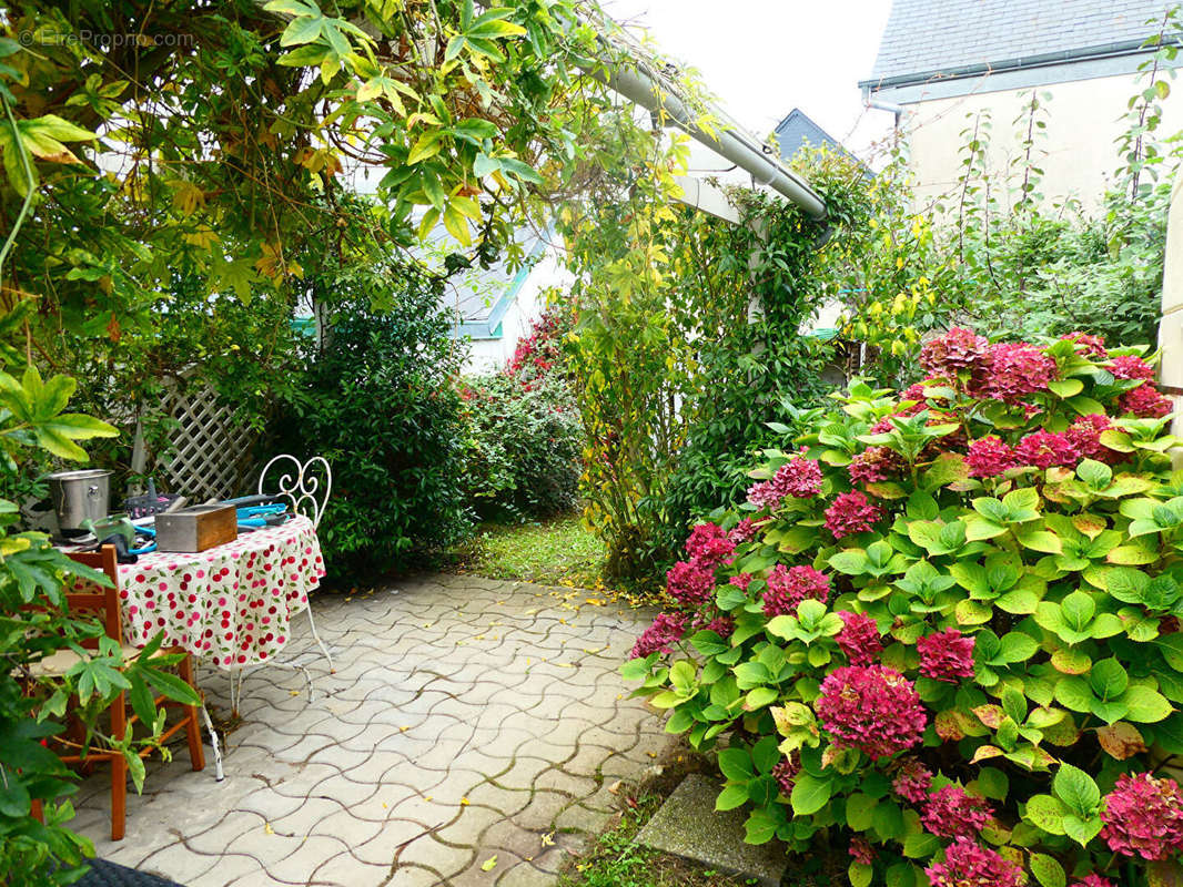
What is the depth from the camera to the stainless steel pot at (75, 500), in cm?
317.0
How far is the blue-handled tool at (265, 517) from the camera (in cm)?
343.4
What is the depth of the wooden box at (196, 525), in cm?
287.3
